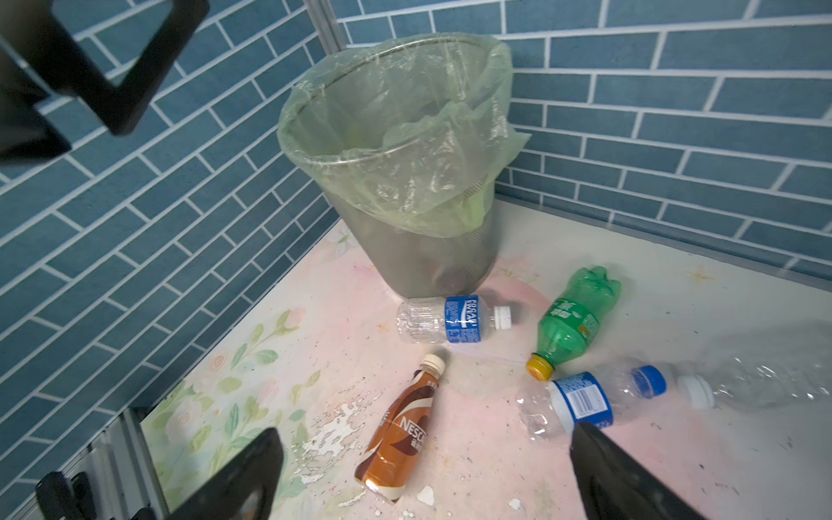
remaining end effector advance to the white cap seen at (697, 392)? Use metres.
0.159

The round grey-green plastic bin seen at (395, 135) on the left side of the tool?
Yes.

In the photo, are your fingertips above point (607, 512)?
Yes.

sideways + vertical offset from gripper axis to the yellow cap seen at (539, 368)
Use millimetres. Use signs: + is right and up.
(144, -168)

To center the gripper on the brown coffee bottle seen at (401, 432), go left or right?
left

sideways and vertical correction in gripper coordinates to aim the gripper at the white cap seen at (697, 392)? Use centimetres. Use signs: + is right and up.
(29.4, -15.8)

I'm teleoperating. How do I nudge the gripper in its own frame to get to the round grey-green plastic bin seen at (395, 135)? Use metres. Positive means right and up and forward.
(-0.021, 0.072, 0.219)

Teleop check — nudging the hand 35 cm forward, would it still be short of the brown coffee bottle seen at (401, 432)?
No.

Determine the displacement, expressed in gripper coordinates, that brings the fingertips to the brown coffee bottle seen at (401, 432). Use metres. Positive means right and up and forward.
(-0.023, -0.222, 0.165)

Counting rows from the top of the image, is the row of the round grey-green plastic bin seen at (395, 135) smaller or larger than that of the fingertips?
Smaller.

